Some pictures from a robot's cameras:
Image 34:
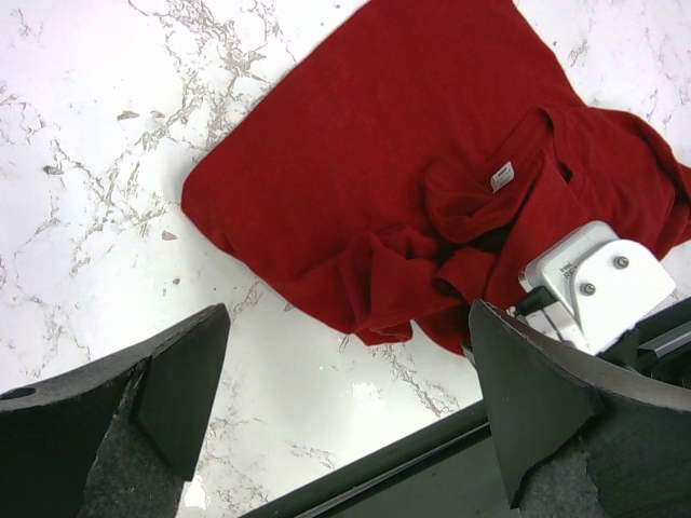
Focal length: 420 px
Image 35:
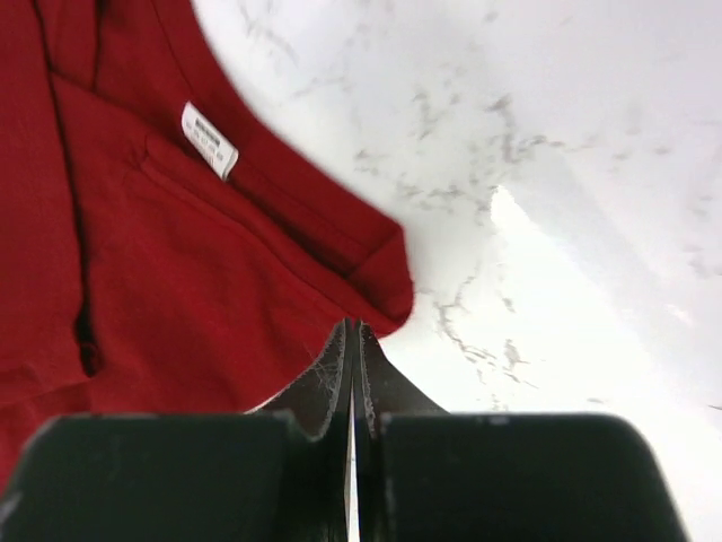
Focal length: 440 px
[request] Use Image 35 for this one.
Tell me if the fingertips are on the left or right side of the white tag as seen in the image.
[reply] right
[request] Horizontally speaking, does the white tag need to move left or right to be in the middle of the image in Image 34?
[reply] left
